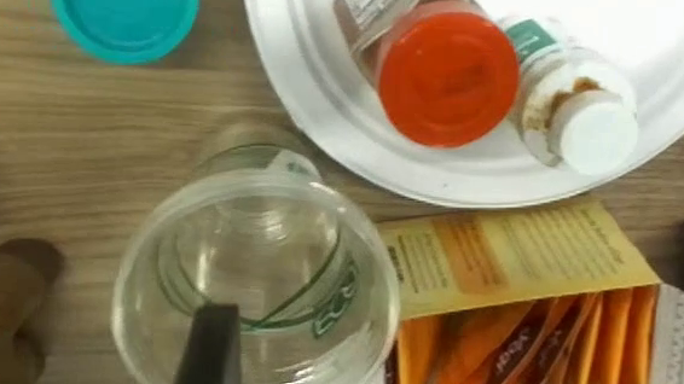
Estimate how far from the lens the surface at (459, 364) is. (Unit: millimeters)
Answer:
386 millimeters
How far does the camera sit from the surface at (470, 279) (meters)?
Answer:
0.360 meters
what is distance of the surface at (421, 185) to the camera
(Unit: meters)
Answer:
0.386 meters
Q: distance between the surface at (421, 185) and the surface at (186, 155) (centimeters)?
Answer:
10.4 centimeters
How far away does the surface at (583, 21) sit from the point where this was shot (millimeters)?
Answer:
381 millimeters
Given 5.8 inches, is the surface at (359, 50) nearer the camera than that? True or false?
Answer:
false
